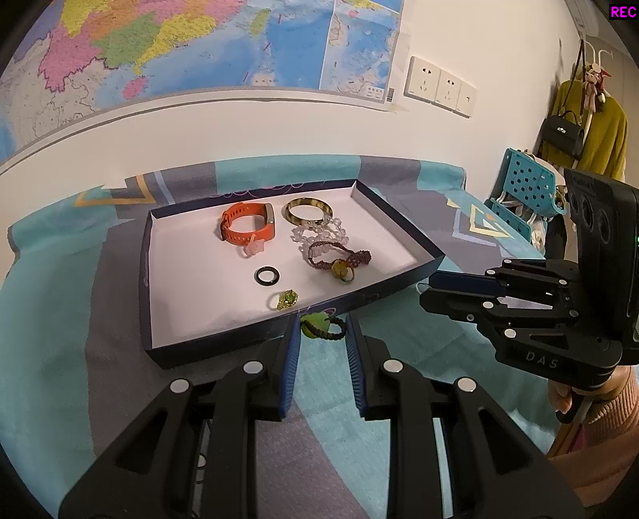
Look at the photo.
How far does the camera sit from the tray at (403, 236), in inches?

11.9 inches

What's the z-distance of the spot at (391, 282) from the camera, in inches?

8.6 inches

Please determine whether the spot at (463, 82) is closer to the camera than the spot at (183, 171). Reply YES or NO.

NO

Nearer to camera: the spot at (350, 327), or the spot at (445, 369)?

the spot at (350, 327)

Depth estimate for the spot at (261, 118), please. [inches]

12.5 inches

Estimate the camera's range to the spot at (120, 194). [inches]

10.1 inches

